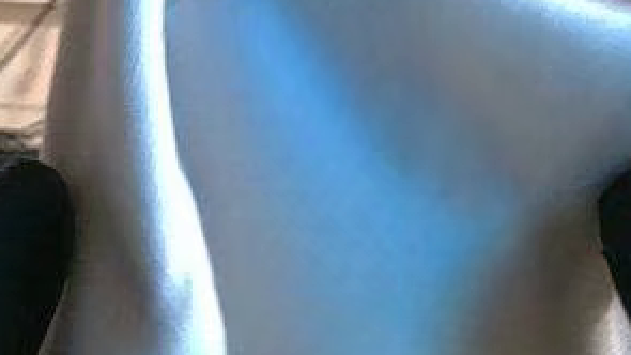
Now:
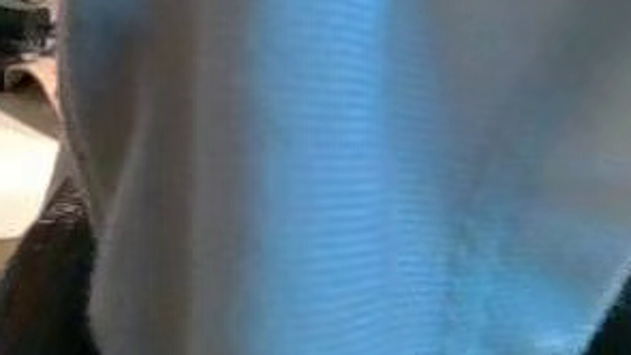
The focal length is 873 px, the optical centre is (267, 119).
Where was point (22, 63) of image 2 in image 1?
hidden
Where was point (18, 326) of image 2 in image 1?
on the gripper
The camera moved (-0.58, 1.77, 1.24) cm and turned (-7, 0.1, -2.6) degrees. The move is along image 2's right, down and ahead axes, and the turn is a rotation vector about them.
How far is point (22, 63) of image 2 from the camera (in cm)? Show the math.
Match in image 1: hidden, so can't triangulate
Depth by eye ≈ 77.4 cm
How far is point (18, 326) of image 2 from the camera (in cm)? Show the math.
Match in image 1: it moves with the camera, so can't triangulate
Depth by eye ≈ 6.3 cm
